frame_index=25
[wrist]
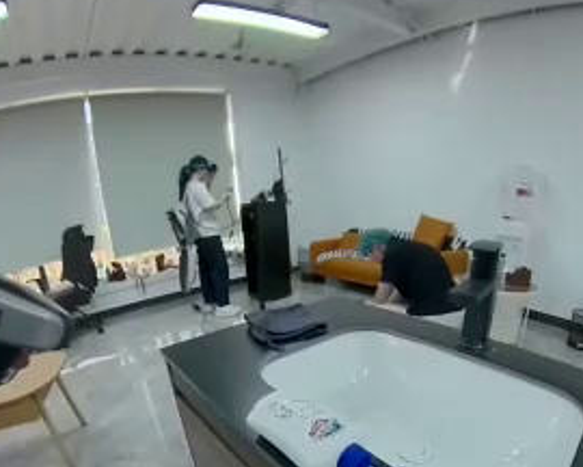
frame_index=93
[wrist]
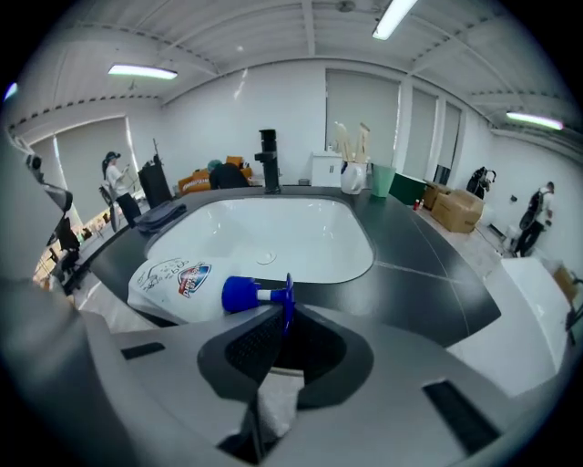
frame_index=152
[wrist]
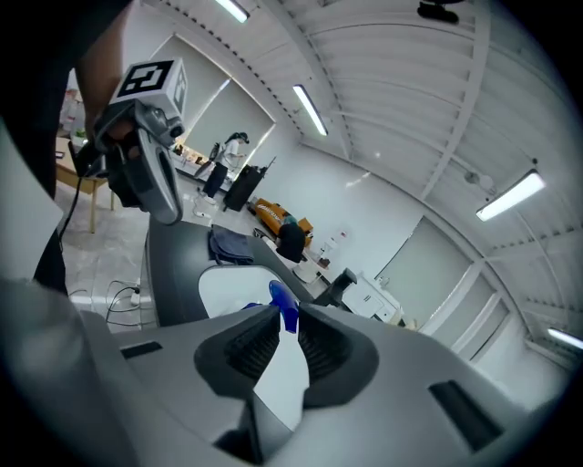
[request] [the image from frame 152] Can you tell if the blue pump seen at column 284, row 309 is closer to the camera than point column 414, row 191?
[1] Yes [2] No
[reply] 1
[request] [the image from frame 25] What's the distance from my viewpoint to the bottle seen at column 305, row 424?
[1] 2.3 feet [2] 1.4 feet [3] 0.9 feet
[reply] 3
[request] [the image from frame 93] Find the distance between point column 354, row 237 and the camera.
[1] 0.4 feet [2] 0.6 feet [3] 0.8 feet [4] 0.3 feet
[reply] 3
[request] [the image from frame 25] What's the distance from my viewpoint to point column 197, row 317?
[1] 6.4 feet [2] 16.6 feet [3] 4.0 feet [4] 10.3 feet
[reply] 4
